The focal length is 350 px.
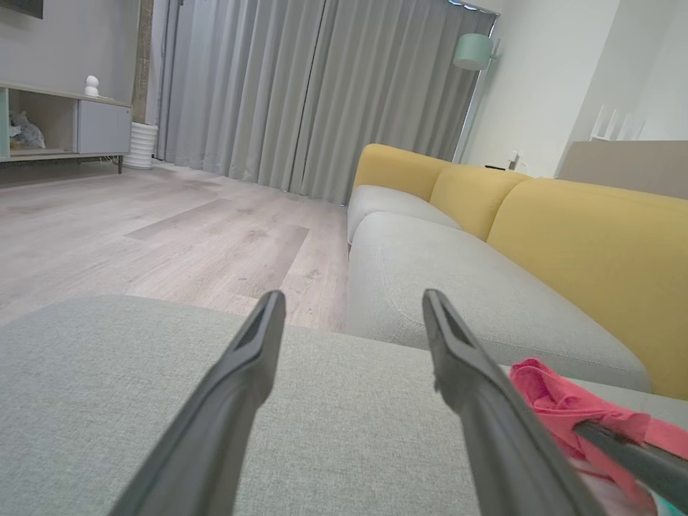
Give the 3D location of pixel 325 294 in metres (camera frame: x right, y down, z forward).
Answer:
(-0.074, 0.151, 1.426)

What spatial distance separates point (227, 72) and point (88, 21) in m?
1.192

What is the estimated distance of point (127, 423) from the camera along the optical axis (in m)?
0.234

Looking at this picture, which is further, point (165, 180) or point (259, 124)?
point (259, 124)

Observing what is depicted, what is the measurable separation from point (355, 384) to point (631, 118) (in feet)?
6.546

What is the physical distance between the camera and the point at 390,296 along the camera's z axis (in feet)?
2.292

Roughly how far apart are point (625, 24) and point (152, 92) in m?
3.475

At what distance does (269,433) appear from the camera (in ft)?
0.812

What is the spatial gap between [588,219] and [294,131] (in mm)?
2978

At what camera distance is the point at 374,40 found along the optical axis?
3.264 meters

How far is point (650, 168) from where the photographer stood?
3.930 ft

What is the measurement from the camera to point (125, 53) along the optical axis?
271.1cm

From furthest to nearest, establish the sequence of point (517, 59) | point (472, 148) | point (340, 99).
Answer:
point (340, 99), point (472, 148), point (517, 59)

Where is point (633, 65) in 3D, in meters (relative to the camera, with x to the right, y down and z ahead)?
(1.364, -0.910, 1.594)

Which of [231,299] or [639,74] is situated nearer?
[231,299]

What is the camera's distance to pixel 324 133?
137.47 inches

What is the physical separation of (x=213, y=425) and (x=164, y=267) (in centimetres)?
141.4

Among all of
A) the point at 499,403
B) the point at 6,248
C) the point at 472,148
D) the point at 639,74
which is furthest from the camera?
the point at 472,148

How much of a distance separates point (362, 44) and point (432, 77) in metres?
0.712

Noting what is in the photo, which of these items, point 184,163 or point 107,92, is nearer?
point 107,92

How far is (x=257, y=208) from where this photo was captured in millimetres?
2589

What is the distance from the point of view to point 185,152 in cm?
353.4

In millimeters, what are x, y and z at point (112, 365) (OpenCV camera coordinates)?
(-194, 90, 288)
